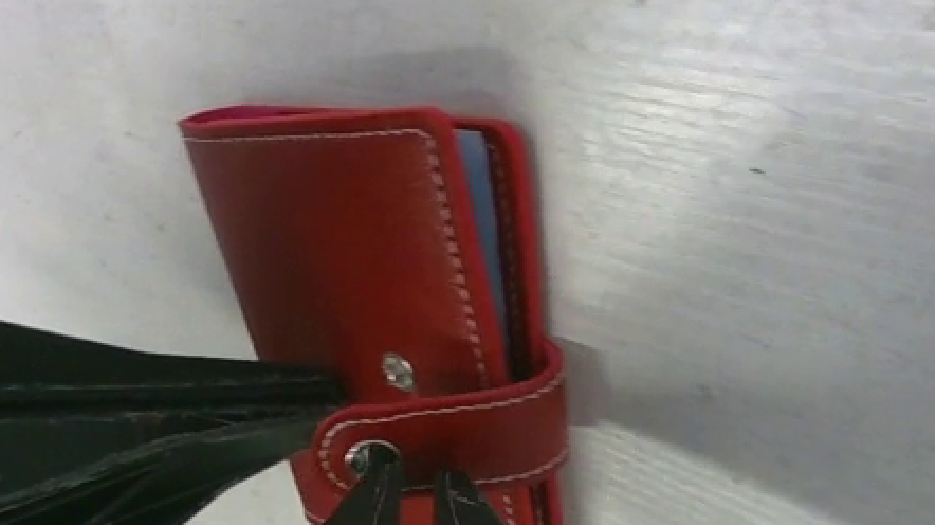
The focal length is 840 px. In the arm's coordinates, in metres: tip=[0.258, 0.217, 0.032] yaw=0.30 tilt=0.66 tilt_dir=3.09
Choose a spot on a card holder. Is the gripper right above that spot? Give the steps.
Card holder: pixel (377, 231)
Where the gripper would land: (421, 476)
Error right in the image ≈ -0.021 m
Error up in the image ≈ 0.037 m
Image right, in the arm's axes = (cos(yaw), sin(yaw)) = (cos(0.30), sin(0.30)) = (0.955, 0.296)
Image up, in the arm's axes = (-sin(yaw), cos(yaw)) = (-0.296, 0.955)
Move = error right · image right + error up · image up = -0.021 · (0.955, 0.296) + 0.037 · (-0.296, 0.955) = (-0.031, 0.029) m
Target = tip + move = (0.258, 0.217) + (-0.031, 0.029) = (0.227, 0.246) m
Length of the move = √((-0.031)² + 0.029²) = 0.042 m
Lined up (within 0.02 m)? 0.042 ≥ 0.02, so no
